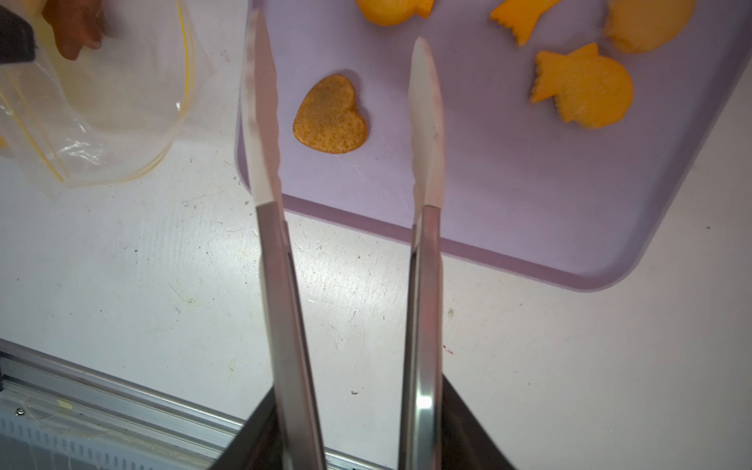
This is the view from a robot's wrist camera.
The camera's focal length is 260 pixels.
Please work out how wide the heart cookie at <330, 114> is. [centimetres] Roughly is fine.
About 5 centimetres.
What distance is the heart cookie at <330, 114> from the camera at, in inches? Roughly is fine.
About 8 inches.
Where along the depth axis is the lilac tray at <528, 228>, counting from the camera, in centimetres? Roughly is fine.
About 21 centimetres.
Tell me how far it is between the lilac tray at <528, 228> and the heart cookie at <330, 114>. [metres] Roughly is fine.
About 0.17 metres.
